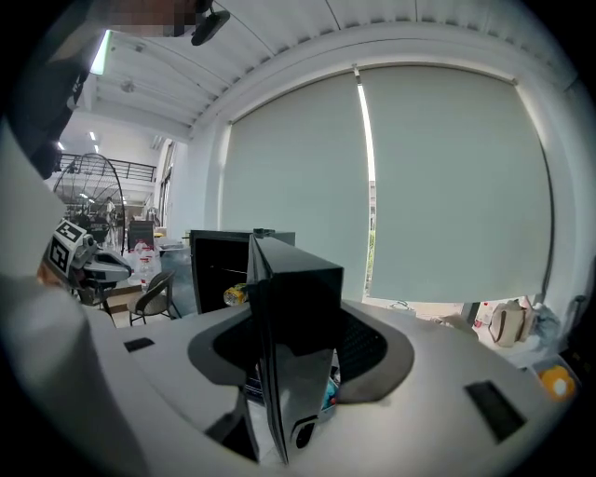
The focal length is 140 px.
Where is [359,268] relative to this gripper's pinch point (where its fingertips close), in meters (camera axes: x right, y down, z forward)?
(0.429, 0.214, 0.851)

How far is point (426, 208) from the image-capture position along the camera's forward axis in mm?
738

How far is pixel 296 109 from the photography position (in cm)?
119.0

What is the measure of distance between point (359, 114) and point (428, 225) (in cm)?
100.2

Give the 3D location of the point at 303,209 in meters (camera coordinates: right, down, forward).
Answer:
(0.015, -0.190, 1.173)

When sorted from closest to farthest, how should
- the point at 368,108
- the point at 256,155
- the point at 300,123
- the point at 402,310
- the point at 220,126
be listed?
the point at 402,310 → the point at 368,108 → the point at 300,123 → the point at 256,155 → the point at 220,126

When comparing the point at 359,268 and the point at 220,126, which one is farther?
the point at 220,126

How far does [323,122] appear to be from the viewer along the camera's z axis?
106.1cm

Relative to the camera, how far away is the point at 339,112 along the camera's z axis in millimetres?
987

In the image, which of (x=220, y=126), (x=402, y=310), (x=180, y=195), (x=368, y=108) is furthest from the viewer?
(x=180, y=195)

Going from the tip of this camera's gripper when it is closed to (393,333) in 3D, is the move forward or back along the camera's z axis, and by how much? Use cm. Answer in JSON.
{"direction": "back", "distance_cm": 4.8}

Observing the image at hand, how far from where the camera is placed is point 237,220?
1.601m

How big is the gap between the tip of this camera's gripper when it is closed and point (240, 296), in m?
0.666

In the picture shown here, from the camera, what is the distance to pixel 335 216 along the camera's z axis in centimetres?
104.1

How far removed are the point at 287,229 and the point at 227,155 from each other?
1504 millimetres

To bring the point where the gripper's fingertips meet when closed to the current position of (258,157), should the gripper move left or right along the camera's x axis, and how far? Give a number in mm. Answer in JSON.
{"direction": "left", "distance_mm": 471}

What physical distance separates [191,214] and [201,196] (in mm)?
455

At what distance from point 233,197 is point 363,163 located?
1.494m

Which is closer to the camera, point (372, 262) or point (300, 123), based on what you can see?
point (372, 262)

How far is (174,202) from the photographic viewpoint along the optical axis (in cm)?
244.7

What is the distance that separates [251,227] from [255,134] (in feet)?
3.717

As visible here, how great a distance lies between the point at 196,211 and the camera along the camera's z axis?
174.1cm

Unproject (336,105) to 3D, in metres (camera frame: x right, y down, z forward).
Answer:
(0.315, -1.127, 0.993)

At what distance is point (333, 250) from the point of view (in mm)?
1052

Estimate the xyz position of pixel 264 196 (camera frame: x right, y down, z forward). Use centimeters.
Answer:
(-36.8, -36.1, 138.2)

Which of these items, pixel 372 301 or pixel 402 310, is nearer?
pixel 402 310

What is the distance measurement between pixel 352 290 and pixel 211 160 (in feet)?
7.322
